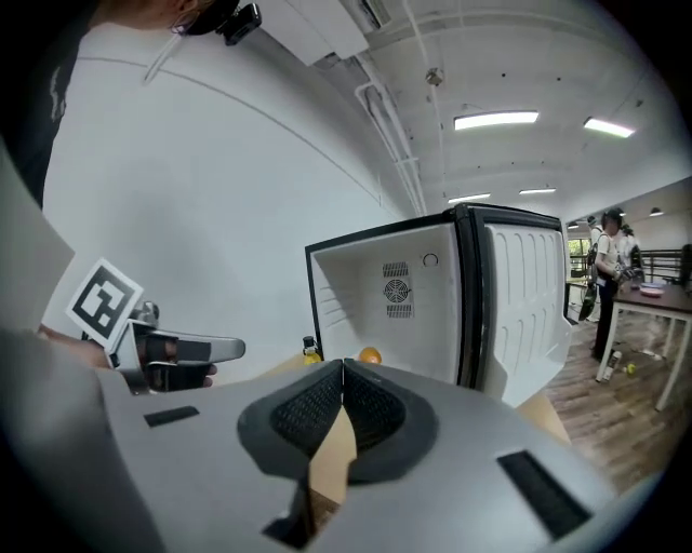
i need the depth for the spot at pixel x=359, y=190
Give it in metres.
About 1.60 m.
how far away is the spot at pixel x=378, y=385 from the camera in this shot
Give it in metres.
About 0.07 m.
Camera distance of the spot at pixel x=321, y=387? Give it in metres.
About 0.08 m.
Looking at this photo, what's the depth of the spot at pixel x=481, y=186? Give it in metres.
About 3.19 m.
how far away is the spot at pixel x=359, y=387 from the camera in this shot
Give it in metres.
About 0.09 m.
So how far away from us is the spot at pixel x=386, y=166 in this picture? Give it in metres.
About 2.61 m.
